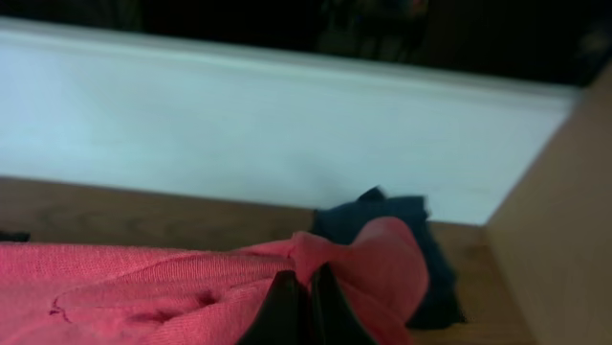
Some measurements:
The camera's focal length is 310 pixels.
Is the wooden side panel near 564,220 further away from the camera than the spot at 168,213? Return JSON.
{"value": false}

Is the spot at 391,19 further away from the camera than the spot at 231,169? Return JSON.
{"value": false}

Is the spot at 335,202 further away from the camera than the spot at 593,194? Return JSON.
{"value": true}

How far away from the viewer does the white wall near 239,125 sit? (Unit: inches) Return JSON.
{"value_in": 25.4}

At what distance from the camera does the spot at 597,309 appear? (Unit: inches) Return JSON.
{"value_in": 20.4}

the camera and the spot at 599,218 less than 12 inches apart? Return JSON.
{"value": false}

